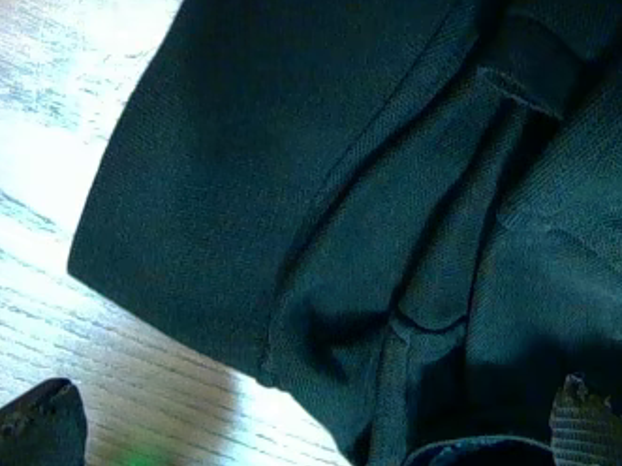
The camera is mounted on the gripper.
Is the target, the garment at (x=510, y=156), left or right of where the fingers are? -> That's right.
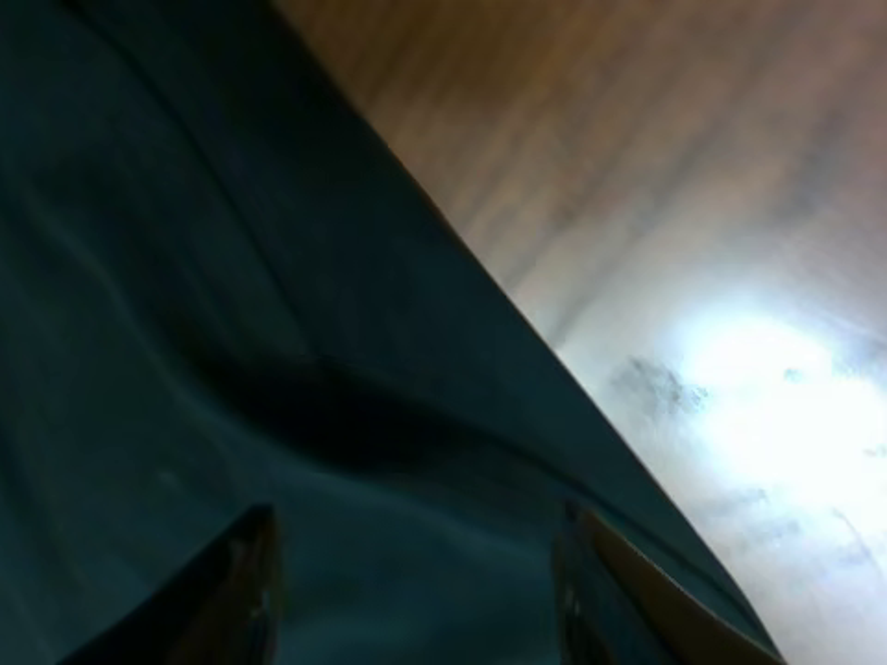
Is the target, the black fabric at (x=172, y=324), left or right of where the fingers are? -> That's left.
